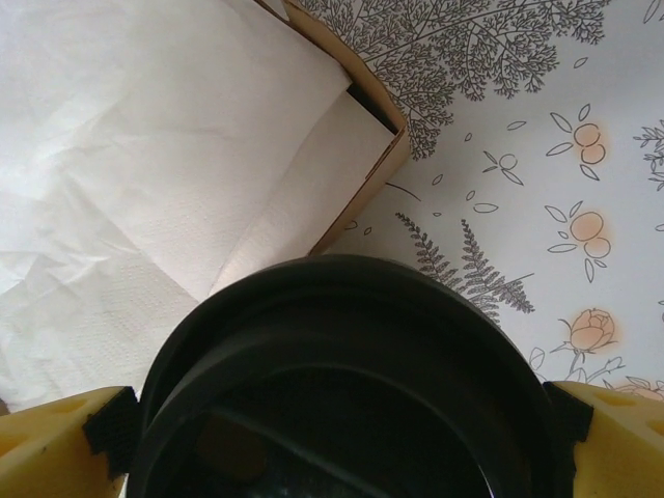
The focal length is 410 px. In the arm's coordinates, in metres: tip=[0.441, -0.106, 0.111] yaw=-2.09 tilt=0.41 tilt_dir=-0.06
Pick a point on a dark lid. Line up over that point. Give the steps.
Dark lid: at (342, 384)
Going straight down, the gripper lands at: (340, 403)
Error right in the image ≈ 0.005 m
Error up in the image ≈ 0.012 m
Image right, in the arm's axes = (cos(yaw), sin(yaw)) = (cos(-2.09), sin(-2.09)) = (-0.496, -0.868)
Image up, in the arm's axes = (-sin(yaw), cos(yaw)) = (0.868, -0.496)
Move = error right × image right + error up × image up = 0.005 × (-0.496, -0.868) + 0.012 × (0.868, -0.496) = (0.008, -0.010) m
New position = tip + move = (0.441, -0.106) + (0.008, -0.010) = (0.449, -0.116) m
Length of the move = √(0.008² + (-0.010)²) = 0.013 m
Lined up before moving (within 0.02 m)? 0.013 < 0.02, so yes
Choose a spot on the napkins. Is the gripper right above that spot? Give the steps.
Napkins: at (125, 156)
Going straight down, the gripper lands at: (340, 403)
Error right in the image ≈ -0.093 m
Error up in the image ≈ 0.068 m
Image right, in the arm's axes = (cos(yaw), sin(yaw)) = (cos(-2.09), sin(-2.09)) = (-0.496, -0.868)
Image up, in the arm's axes = (-sin(yaw), cos(yaw)) = (0.868, -0.496)
Move = error right × image right + error up × image up = -0.093 × (-0.496, -0.868) + 0.068 × (0.868, -0.496) = (0.105, 0.047) m
New position = tip + move = (0.441, -0.106) + (0.105, 0.047) = (0.546, -0.059) m
Length of the move = √(0.105² + 0.047²) = 0.115 m
Lined up (within 0.02 m)? 0.115 ≥ 0.02, so no
